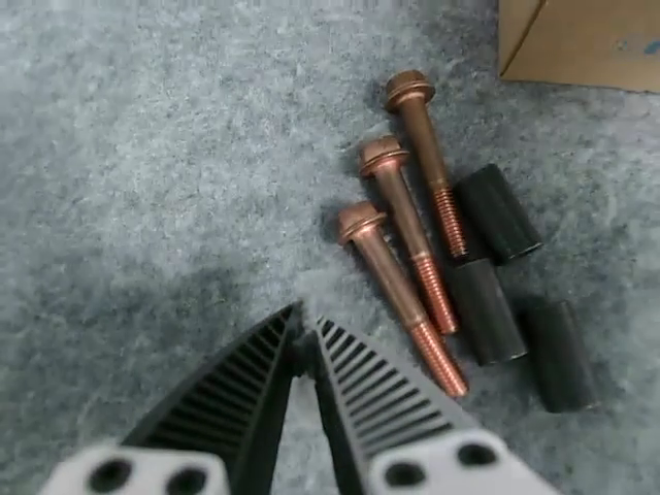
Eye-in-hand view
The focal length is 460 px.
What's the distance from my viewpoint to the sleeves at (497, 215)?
Approximately 0.159 metres.
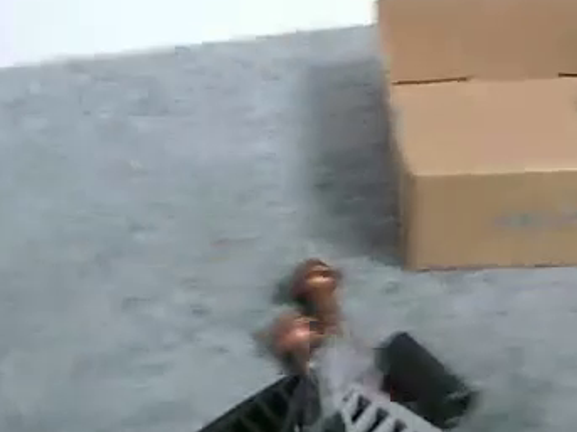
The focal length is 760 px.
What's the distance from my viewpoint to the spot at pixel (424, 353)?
Approximately 0.252 metres.
